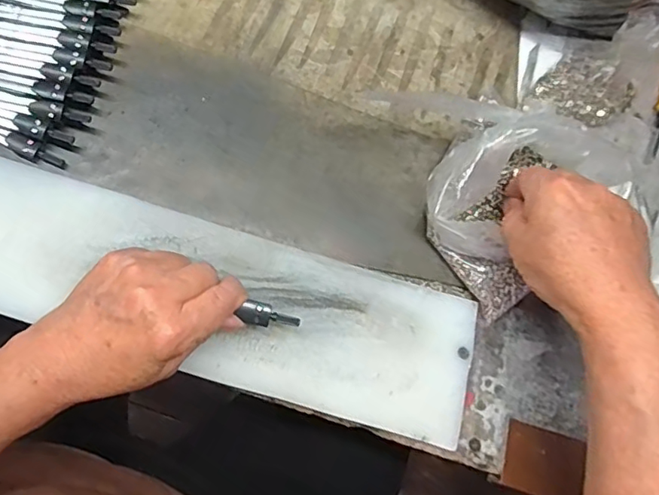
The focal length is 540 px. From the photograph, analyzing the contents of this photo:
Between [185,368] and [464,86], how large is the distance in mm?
296

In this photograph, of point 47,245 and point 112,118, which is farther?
point 112,118

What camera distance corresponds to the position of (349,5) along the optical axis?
0.421m

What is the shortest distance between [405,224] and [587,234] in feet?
0.360

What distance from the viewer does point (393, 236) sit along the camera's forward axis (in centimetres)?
39.6

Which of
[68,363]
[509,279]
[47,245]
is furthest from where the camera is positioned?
[509,279]

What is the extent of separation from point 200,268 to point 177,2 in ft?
0.706

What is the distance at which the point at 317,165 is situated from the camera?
387 millimetres

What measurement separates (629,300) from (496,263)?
0.279 feet

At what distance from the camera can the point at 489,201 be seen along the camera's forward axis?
1.336ft

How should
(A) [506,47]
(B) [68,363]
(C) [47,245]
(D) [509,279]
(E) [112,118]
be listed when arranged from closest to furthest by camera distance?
(B) [68,363]
(C) [47,245]
(E) [112,118]
(D) [509,279]
(A) [506,47]

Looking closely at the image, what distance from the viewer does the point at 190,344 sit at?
0.286 metres

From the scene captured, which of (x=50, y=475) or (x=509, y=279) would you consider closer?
(x=50, y=475)

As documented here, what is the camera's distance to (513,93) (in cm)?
44.2

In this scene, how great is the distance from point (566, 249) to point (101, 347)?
26.0 cm

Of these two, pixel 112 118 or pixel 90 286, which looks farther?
pixel 112 118

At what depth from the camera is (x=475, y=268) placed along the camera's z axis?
0.391 meters

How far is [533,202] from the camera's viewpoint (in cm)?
34.9

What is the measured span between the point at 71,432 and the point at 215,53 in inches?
12.38

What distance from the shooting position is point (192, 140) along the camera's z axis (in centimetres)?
36.6

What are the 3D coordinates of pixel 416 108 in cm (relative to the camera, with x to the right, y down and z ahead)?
(6.4, -10.7, 42.1)

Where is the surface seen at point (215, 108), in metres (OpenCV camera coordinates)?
(-0.083, -0.101, 0.376)

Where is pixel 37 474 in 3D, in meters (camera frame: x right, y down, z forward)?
(-0.180, 0.139, 0.326)
